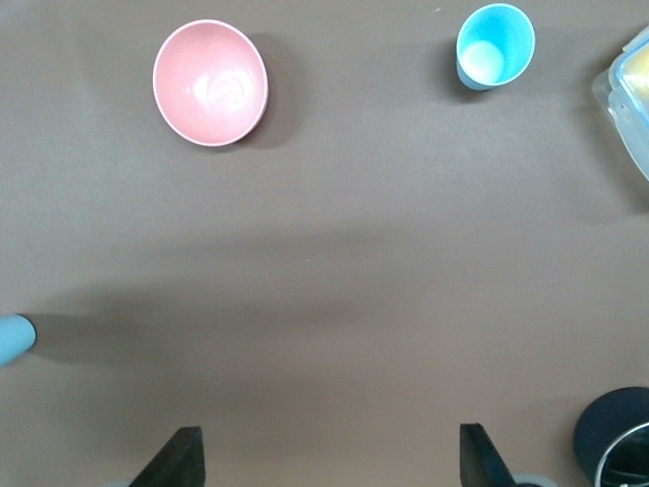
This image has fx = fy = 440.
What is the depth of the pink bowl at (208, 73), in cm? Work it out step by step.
Actual size ≈ 13.2 cm
Opposite edges: (153, 83), (267, 83)
Size in the image = 267 - 153 = 114 px
Distance = focal length × actual size / size in the image = 440 × 13.2 / 114 = 50.9 cm
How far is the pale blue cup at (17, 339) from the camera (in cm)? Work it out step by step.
Actual size ≈ 5.7 cm
Opposite edges: (17, 315), (17, 355)
Size in the image = 355 - 315 = 40 px
Distance = focal length × actual size / size in the image = 440 × 5.7 / 40 = 62.7 cm
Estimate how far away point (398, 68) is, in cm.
51.7
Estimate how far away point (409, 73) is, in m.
0.517
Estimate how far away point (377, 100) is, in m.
0.527
